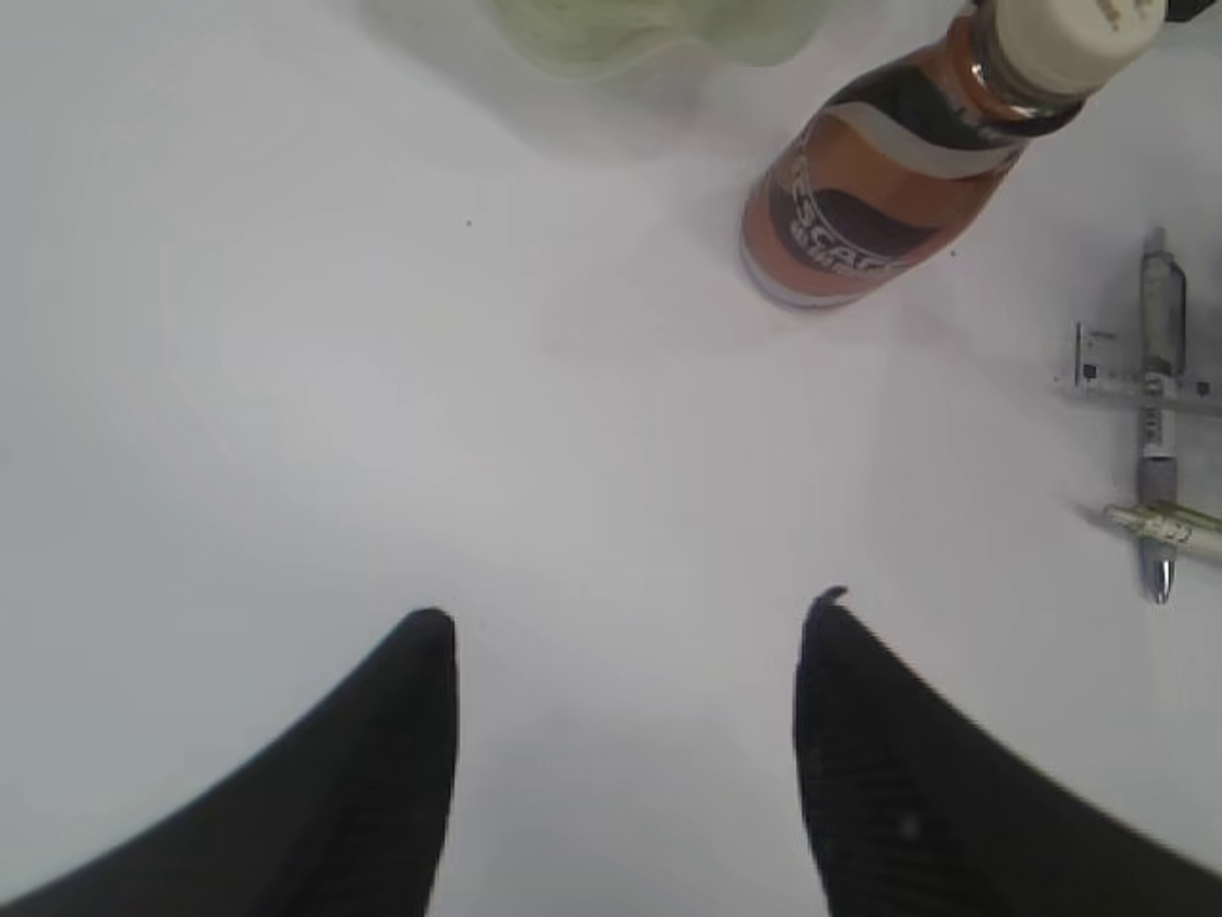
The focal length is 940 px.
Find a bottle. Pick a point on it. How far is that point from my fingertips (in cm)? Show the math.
Where the fingertips would meet: at (628, 675), depth ≈ 12.0 cm
Bottle: at (898, 182), depth ≈ 25.7 cm
Ahead = object depth - fingertip depth = 25.7 - 12.0 = 13.7 cm
Right of the fingertips ≈ 7.6 cm
Down from the fingertips ≈ -9.8 cm
Distance = √(ahead² + right² + down²) = √(13.7² + 7.6² + (-9.8)²) = 18.5 cm
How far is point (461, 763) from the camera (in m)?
0.31
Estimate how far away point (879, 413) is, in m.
0.35
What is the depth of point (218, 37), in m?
0.32
